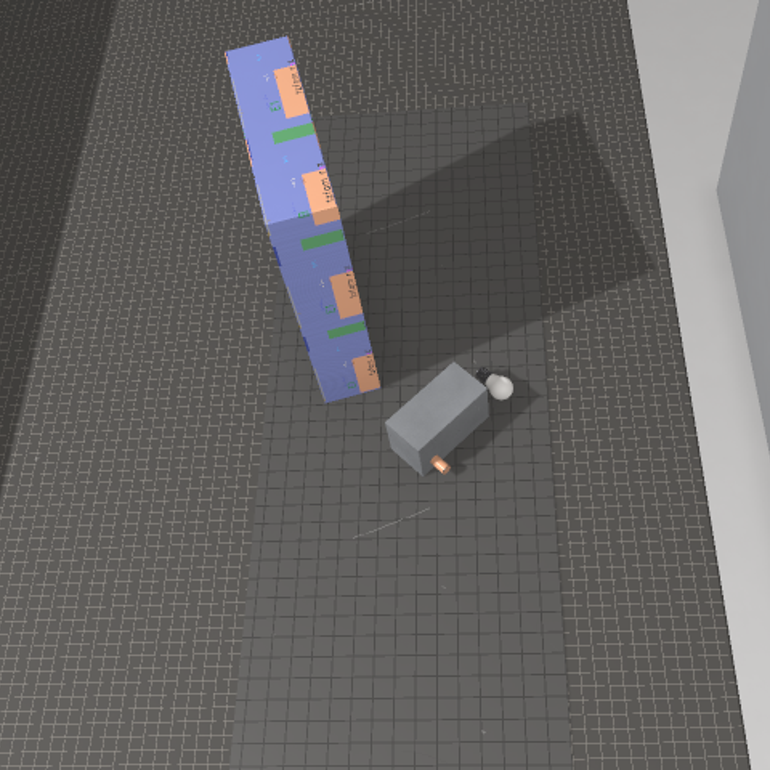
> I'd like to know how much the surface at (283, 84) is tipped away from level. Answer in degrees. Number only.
0
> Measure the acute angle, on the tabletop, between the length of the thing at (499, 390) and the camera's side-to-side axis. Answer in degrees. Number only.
45
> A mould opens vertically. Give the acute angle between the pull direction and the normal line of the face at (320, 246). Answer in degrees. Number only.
90
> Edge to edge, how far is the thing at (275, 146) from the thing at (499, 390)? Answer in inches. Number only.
3.3
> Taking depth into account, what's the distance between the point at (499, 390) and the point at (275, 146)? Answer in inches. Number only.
11.1
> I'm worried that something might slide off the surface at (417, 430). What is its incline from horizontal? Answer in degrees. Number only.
0
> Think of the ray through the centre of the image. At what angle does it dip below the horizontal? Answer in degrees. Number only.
58
